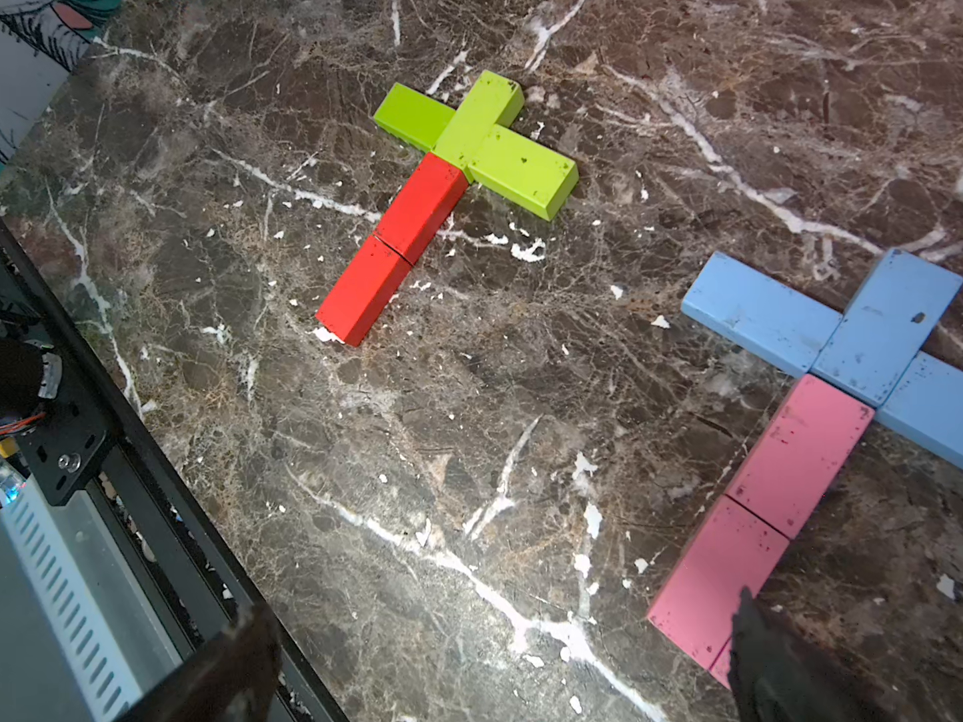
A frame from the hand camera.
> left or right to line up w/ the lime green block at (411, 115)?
Left.
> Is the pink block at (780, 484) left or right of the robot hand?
Right.
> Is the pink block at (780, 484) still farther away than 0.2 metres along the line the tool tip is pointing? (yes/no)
No.
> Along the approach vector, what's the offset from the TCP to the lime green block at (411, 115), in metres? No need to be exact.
0.27 metres.
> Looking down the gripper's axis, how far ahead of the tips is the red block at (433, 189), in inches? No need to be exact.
9 inches.
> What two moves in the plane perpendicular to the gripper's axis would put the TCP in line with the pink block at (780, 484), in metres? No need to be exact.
0.12 metres right and 0.04 metres down.
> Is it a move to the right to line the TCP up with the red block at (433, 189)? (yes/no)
No.
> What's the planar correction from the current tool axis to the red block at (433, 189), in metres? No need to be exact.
0.04 metres left and 0.06 metres up.
